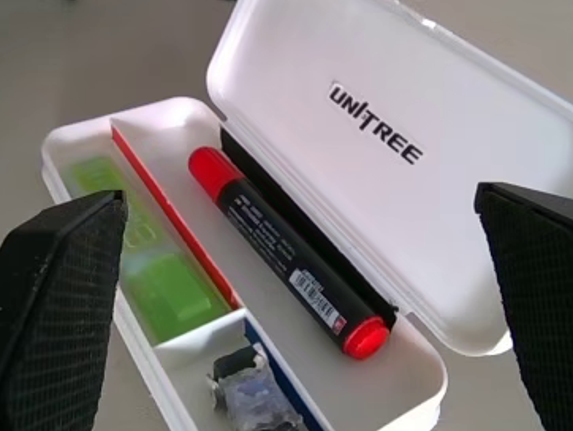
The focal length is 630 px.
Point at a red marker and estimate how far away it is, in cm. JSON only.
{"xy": [349, 322], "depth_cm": 23.4}
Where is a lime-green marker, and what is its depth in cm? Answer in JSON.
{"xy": [173, 298], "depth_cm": 25.0}
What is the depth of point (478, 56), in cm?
22.7
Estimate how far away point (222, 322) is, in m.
0.233
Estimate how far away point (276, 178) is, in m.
0.287
